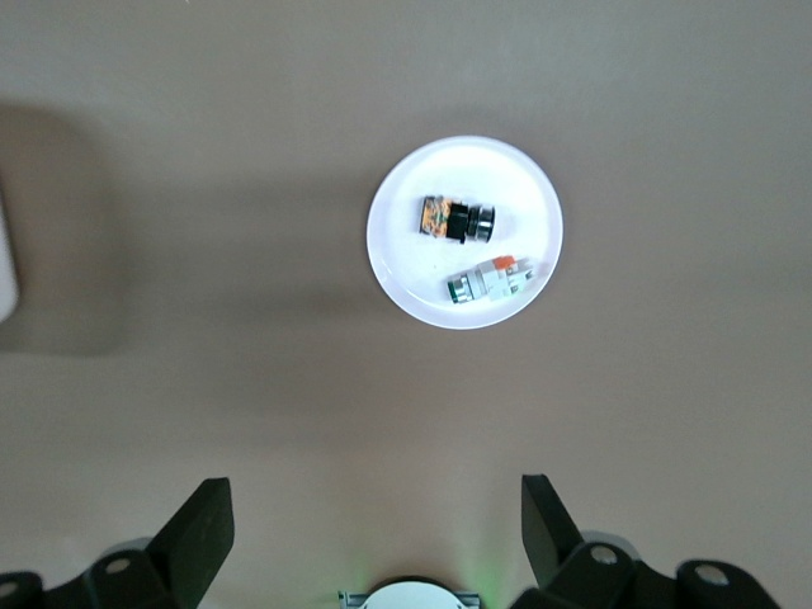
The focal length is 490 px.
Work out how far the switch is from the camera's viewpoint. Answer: 46.3 cm.
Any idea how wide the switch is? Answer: 3.8 cm.
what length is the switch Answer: 8.7 cm.
